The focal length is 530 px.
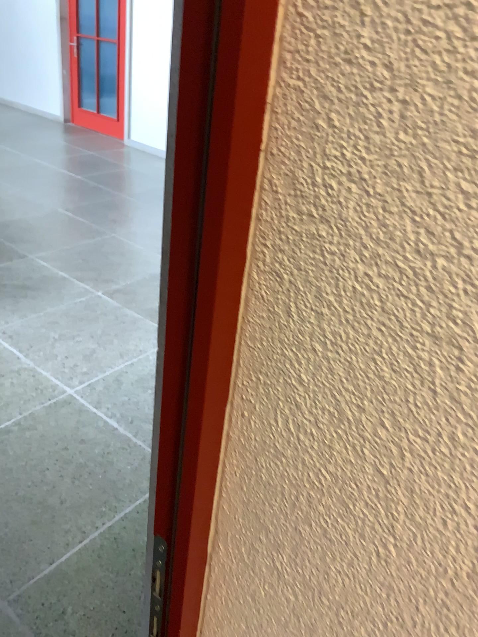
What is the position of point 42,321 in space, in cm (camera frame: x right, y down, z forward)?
(-106, 5, 289)

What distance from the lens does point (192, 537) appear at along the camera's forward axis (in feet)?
1.56

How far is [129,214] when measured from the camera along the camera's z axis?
4457 mm

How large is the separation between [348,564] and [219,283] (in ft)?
0.73

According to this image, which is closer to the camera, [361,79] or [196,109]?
[361,79]

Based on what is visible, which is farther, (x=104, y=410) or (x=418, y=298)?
(x=104, y=410)

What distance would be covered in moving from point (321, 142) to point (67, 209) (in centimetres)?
444

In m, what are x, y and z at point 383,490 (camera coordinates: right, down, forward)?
(0.09, 0.12, 0.34)

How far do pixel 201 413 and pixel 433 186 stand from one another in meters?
0.24

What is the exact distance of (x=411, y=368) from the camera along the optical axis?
0.30 meters

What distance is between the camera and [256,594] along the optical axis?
1.56 feet

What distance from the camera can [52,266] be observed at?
3.48 metres

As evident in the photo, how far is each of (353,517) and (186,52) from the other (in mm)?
327

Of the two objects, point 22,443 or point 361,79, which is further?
point 22,443

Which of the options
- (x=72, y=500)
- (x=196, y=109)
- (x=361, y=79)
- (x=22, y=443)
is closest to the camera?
(x=361, y=79)

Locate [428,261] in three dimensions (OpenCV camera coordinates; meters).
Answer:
(0.10, -0.03, 0.28)

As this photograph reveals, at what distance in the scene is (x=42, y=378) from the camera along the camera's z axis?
8.05 feet

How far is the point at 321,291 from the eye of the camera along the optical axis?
0.33 meters

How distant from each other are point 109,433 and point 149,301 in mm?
1201

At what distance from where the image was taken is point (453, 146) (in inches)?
9.9

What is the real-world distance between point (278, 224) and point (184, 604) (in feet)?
1.25

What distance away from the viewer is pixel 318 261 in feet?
1.06

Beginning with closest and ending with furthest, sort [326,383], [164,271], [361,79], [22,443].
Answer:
[361,79], [326,383], [164,271], [22,443]
